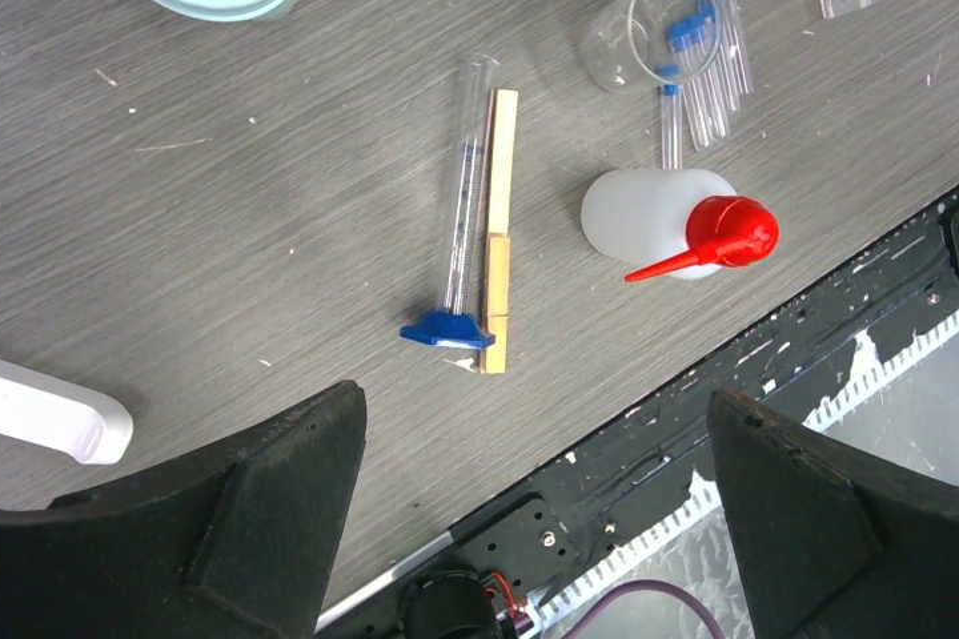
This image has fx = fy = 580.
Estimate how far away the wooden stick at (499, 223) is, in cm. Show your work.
True size ≈ 17.4 cm
Opposite edges: (492, 373), (507, 90)
Size in the image = √((507 − 492)² + (373 − 90)²) = 283 px
Distance from the camera = focal length × true size ÷ size in the image = 580 × 17.4 ÷ 283 = 35.7 cm
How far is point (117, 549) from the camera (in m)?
0.06
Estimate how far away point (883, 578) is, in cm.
7.2
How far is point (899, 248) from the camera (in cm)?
48.4
